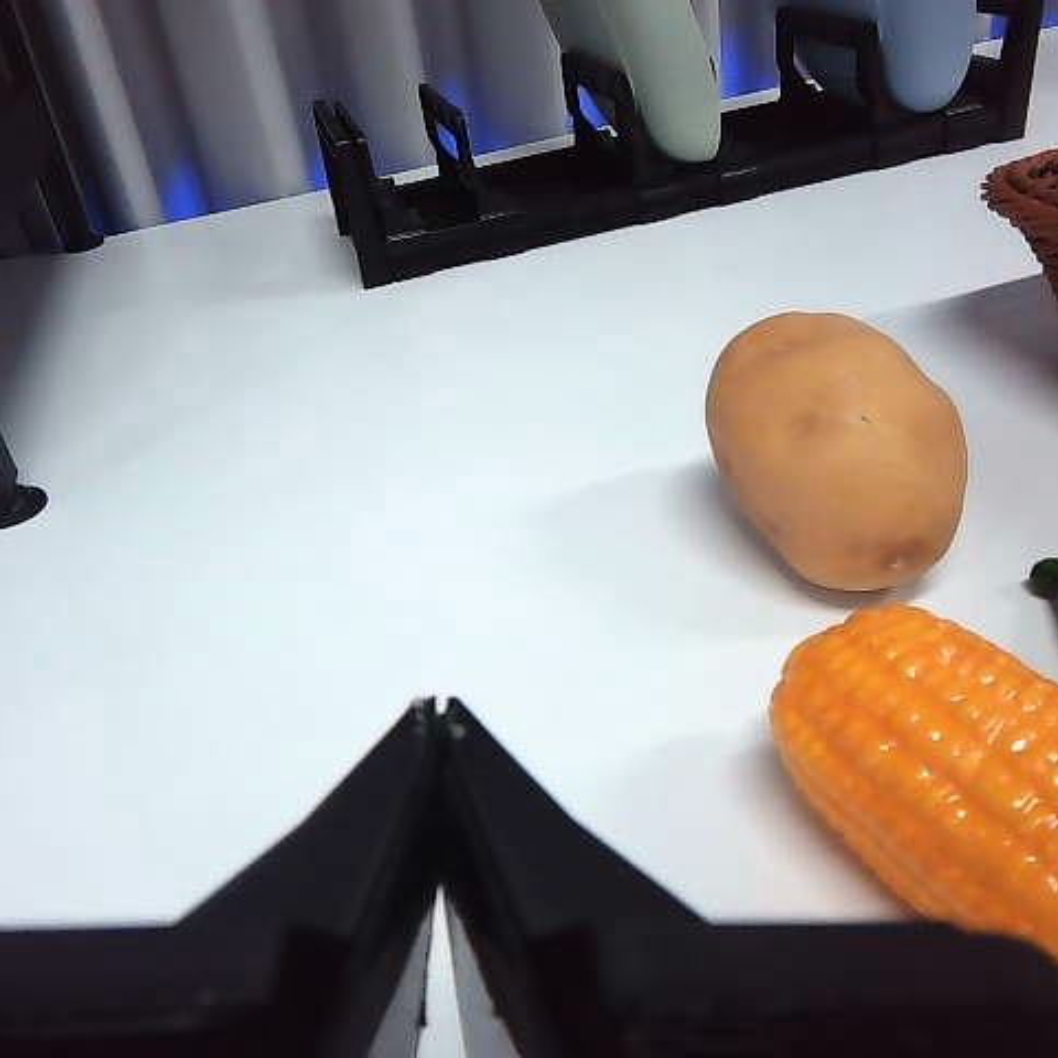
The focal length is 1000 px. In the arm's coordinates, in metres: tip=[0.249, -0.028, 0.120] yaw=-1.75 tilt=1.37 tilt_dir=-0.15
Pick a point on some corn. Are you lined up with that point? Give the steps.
Corn: at (964, 770)
Going straight down, the gripper lands: below the picture
Error right in the picture ≈ 0.089 m
Error up in the picture ≈ 0.035 m
Picture right, in the arm's axes = (cos(yaw), sin(yaw)) = (cos(-1.75), sin(-1.75)) = (-0.178, -0.984)
Picture up, in the arm's axes = (-sin(yaw), cos(yaw)) = (0.984, -0.178)
Move = error right · picture right + error up · picture up = 0.089 · (-0.178, -0.984) + 0.035 · (0.984, -0.178) = (0.019, -0.094) m
Target = tip + move = (0.249, -0.028) + (0.019, -0.094) = (0.268, -0.122) m
Distance to move = √(0.019² + (-0.094)²) = 0.096 m
Lined up (within 0.02 m)? 0.096 ≥ 0.02, so no
